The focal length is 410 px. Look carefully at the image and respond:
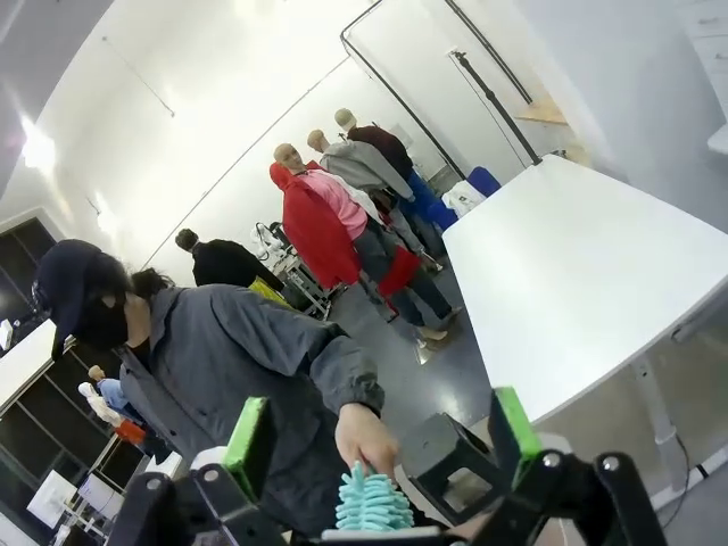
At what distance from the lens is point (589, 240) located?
0.914 meters

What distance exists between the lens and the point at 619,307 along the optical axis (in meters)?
0.689

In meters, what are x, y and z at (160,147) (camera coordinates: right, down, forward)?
(-2.363, -1.564, 4.180)

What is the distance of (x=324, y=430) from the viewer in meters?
0.830

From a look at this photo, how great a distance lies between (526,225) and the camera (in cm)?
121.5

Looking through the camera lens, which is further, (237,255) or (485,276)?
(237,255)

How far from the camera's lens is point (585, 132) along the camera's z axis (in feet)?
4.090

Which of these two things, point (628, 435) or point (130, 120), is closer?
point (628, 435)

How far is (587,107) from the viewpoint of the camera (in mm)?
1092

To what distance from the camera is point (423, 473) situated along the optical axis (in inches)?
53.07

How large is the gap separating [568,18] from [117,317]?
1.442m

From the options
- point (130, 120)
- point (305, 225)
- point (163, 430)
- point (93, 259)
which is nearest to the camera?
point (93, 259)

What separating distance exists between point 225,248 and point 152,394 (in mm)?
2469

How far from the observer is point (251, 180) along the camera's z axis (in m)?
4.419

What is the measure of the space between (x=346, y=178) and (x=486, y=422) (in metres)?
2.237

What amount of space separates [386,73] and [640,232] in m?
3.097

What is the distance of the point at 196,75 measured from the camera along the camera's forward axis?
3.754m

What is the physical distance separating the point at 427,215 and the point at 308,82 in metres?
1.880

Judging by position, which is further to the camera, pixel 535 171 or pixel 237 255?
pixel 237 255

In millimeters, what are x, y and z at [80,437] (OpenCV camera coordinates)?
(-4994, 2729, 5592)

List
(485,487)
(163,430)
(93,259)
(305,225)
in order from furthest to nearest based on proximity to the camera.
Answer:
1. (305,225)
2. (485,487)
3. (163,430)
4. (93,259)

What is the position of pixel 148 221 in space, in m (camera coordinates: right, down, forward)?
(-2.737, -0.770, 4.663)

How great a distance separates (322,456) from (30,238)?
6.648 meters
